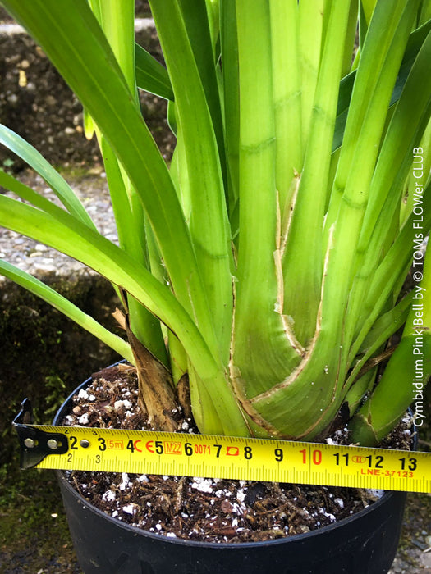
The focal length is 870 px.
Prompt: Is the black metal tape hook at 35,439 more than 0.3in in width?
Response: yes

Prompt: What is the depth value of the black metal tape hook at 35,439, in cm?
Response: 31.0

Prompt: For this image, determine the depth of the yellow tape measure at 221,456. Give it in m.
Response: 0.304

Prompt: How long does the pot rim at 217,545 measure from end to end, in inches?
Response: 4.5

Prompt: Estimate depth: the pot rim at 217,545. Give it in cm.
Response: 28.0

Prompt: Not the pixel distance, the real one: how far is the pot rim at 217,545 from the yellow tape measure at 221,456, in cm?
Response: 3.4

